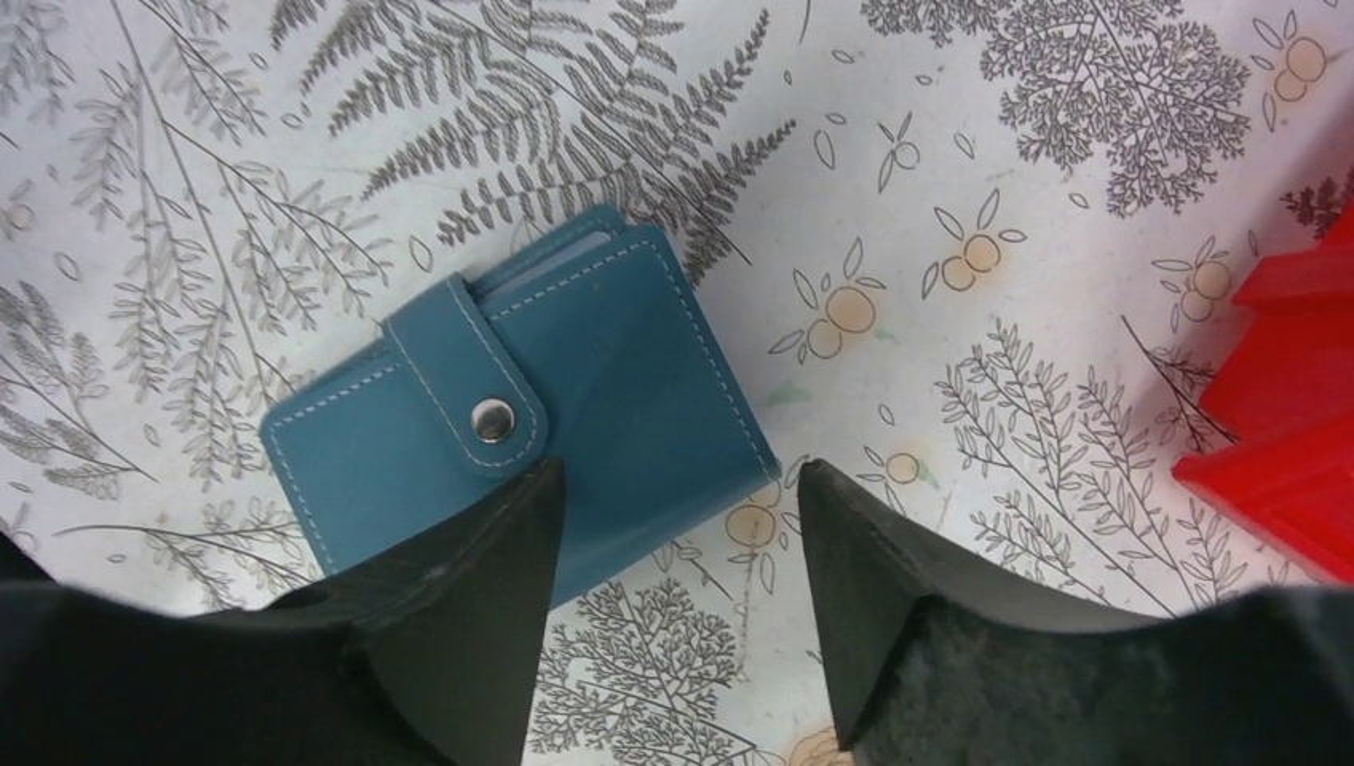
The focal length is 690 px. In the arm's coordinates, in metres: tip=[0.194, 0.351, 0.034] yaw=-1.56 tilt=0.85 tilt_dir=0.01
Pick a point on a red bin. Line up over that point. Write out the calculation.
Red bin: pixel (1276, 463)
Where the gripper would land: (680, 472)
Error right in the picture ≈ 0.120 m
Error up in the picture ≈ 0.003 m
Picture right, in the arm's axes = (cos(yaw), sin(yaw)) = (cos(-1.56), sin(-1.56)) = (0.011, -1.000)
Picture up, in the arm's axes = (-sin(yaw), cos(yaw)) = (1.000, 0.011)
Move = error right × picture right + error up × picture up = 0.120 × (0.011, -1.000) + 0.003 × (1.000, 0.011) = (0.004, -0.120) m
Target = tip + move = (0.194, 0.351) + (0.004, -0.120) = (0.198, 0.231) m
Length of the move = √(0.004² + (-0.120)²) = 0.120 m
Already lined up (within 0.02 m)? 0.120 ≥ 0.02, so no
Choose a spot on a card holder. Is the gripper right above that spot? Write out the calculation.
Card holder: pixel (623, 369)
Where the gripper would land: (680, 472)
Error right in the picture ≈ -0.013 m
Error up in the picture ≈ 0.023 m
Picture right, in the arm's axes = (cos(yaw), sin(yaw)) = (cos(-1.56), sin(-1.56)) = (0.011, -1.000)
Picture up, in the arm's axes = (-sin(yaw), cos(yaw)) = (1.000, 0.011)
Move = error right × picture right + error up × picture up = -0.013 × (0.011, -1.000) + 0.023 × (1.000, 0.011) = (0.023, 0.013) m
Target = tip + move = (0.194, 0.351) + (0.023, 0.013) = (0.217, 0.364) m
Length of the move = √(0.023² + 0.013²) = 0.026 m
Lined up (within 0.02 m)? 0.026 ≥ 0.02, so no
